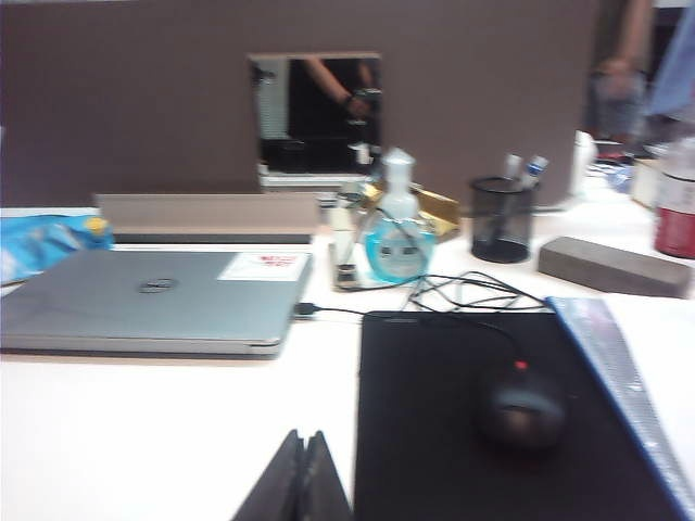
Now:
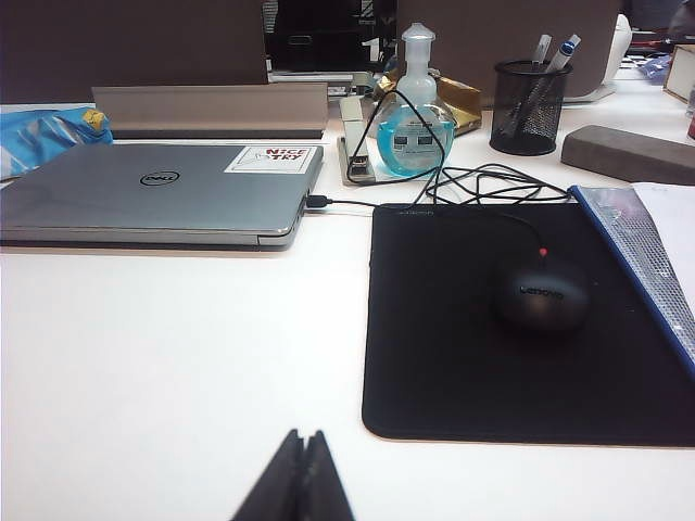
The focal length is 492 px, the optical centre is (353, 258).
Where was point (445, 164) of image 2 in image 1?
[429, 271]
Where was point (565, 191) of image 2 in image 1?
[541, 300]
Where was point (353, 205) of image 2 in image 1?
[341, 313]
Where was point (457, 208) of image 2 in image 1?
[441, 317]
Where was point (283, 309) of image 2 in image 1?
[273, 423]
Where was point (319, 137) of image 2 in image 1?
[310, 242]
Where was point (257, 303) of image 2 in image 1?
[248, 416]
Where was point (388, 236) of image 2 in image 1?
[375, 345]
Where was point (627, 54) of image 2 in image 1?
[592, 163]
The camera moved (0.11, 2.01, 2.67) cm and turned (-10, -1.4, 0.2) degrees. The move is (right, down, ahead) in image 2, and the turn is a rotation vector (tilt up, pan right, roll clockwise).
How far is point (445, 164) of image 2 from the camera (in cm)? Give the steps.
Match in image 1: (429, 271)
Lens distortion: small
With the camera's turn undone = (429, 271) rotated by (10, 1.4, -0.2) degrees = (442, 184)
Parallax in y = 184 - 164 = 20 px
Pixels from centre = 184 - 258 = -74 px
Depth = (focal length × move down - pixels from centre × move ahead) / parallax = (492 × 2.01 - (-74) × 2.67) / 20 = (988.92 - (-197.58)) / 20 = 1186.5 / 20 = 59.3 cm
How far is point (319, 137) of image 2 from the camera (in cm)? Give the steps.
Match in image 1: (310, 242)
Lens distortion: small
With the camera's turn undone = (310, 242) rotated by (10, 1.4, -0.2) degrees = (321, 155)
Parallax in y = 155 - 137 = 18 px
Pixels from centre = 155 - 258 = -103 px
Depth = (focal length × move down - pixels from centre × move ahead) / parallax = (492 × 2.01 - (-103) × 2.67) / 18 = (988.92 - (-275.01)) / 18 = 1263.93 / 18 = 70.2 cm
